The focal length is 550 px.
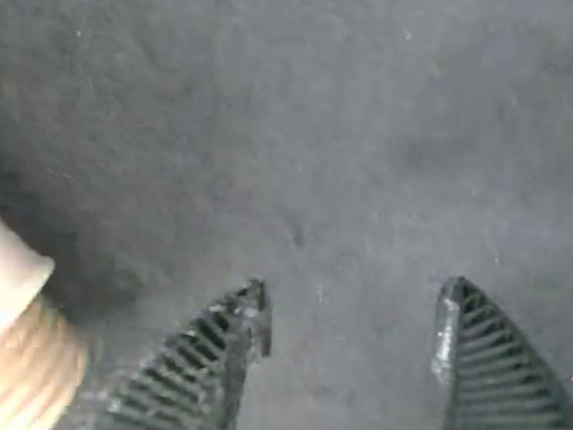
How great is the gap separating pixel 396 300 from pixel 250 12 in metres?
0.102

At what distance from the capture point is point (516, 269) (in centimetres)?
17.3

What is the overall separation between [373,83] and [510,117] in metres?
0.038

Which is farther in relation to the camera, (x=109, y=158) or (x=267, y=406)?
(x=267, y=406)

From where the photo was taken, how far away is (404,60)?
14.2cm

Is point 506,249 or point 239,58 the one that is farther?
point 506,249

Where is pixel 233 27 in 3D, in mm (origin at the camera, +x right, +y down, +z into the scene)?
(-13, -47, 140)

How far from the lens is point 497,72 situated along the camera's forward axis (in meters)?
0.142

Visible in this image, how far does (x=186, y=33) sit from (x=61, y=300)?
0.102m

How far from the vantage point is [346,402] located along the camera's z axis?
0.680ft

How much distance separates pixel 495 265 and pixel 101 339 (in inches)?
5.37

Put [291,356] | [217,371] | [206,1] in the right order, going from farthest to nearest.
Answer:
[291,356] > [206,1] > [217,371]

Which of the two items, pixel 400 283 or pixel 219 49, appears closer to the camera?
pixel 219 49

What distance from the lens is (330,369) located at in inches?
7.89

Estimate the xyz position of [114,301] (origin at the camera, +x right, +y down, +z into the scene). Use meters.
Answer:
(-0.058, 0.029, 0.188)

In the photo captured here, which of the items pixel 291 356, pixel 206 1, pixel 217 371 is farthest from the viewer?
pixel 291 356

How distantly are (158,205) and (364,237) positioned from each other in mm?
65

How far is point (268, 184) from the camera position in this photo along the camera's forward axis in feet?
0.545

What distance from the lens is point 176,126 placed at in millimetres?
157

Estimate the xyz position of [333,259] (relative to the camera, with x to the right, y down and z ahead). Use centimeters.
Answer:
(1.5, 1.4, 17.8)

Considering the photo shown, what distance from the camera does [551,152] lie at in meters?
0.152

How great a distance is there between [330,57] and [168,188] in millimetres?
63

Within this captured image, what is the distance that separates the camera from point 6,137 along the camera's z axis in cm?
15.9
